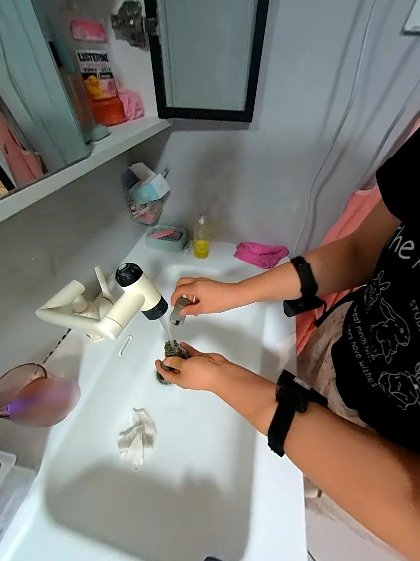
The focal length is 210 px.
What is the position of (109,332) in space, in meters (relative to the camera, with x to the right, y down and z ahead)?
(-0.113, 0.058, 0.231)

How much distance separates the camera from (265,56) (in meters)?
0.375

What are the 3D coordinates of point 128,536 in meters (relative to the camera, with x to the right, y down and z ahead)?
(-0.115, 0.364, 0.294)

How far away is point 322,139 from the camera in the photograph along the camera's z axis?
44.3cm

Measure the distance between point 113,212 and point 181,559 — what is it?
2.269 feet

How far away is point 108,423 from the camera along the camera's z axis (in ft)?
1.432

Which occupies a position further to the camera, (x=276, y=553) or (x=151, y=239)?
(x=151, y=239)

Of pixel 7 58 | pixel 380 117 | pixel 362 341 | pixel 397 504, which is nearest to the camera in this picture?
pixel 397 504

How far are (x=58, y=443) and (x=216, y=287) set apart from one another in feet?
1.262

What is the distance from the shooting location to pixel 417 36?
32.9 cm

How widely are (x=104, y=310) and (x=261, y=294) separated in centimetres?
32.7

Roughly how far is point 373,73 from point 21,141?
828mm

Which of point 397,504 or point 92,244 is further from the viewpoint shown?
point 92,244

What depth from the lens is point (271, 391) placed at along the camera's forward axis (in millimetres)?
276

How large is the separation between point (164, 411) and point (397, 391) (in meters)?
0.446

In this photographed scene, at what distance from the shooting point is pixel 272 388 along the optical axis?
0.921 ft

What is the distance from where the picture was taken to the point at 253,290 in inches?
14.18

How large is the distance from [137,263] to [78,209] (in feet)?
0.687

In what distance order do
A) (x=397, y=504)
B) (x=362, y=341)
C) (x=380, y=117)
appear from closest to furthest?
(x=397, y=504)
(x=362, y=341)
(x=380, y=117)

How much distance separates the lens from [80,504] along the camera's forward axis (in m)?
0.318

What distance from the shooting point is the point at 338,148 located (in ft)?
1.470

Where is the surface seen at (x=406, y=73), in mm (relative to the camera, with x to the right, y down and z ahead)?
(339, -356, 356)
